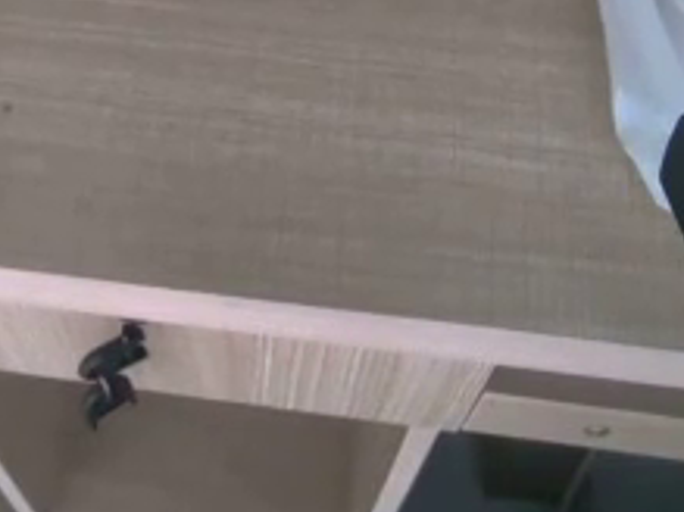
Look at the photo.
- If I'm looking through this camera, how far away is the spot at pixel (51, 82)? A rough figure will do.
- 38 cm
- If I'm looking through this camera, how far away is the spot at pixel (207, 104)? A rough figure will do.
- 38 cm
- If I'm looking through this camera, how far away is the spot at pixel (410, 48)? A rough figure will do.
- 41 cm
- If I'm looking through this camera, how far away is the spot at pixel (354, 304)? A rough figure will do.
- 35 cm
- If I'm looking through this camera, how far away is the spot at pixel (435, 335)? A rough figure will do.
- 36 cm
